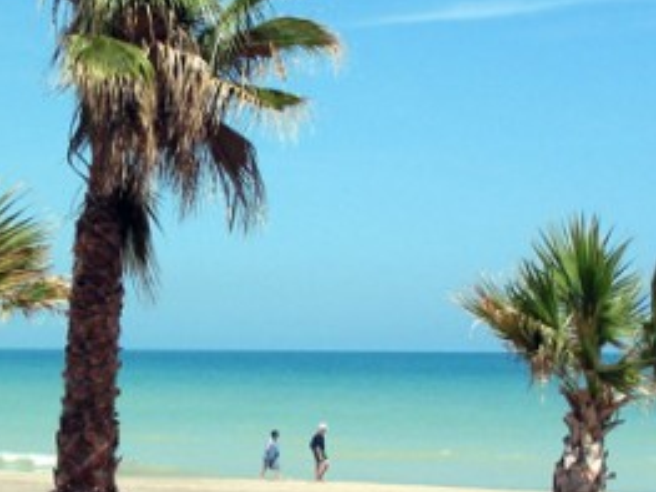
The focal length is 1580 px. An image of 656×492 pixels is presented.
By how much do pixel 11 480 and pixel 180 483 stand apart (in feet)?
14.1

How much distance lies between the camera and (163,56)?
11452mm

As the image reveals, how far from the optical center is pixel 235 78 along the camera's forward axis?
12.2 metres

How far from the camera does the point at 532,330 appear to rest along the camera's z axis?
42.7 ft

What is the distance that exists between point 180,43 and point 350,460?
43.8 metres

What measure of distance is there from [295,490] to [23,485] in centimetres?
619

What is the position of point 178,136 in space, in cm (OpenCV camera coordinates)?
(-111, -81, 1170)

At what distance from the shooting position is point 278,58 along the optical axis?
1217 centimetres

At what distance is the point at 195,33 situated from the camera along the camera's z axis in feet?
39.1

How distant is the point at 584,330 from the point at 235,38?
3.61m

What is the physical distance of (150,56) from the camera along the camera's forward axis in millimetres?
11569

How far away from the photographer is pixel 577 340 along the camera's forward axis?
1282cm

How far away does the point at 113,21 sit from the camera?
11690mm

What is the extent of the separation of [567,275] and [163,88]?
12.3ft

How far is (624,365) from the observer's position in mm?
12847

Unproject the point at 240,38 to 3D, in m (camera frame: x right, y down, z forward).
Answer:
(-0.67, -1.58, 12.13)

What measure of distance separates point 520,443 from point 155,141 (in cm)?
5347

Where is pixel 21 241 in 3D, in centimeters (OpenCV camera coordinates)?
(-173, -3, 884)
